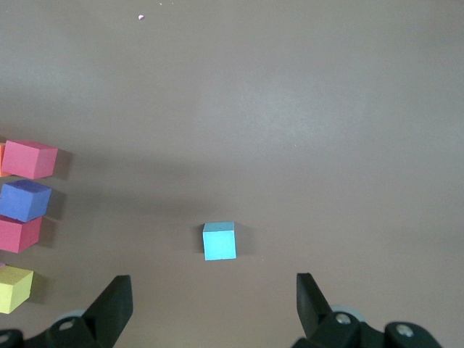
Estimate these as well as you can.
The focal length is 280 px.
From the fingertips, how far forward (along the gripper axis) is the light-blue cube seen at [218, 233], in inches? 14.6 inches or so.
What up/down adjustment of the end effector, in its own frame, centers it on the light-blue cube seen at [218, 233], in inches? It's 3.8 inches down.
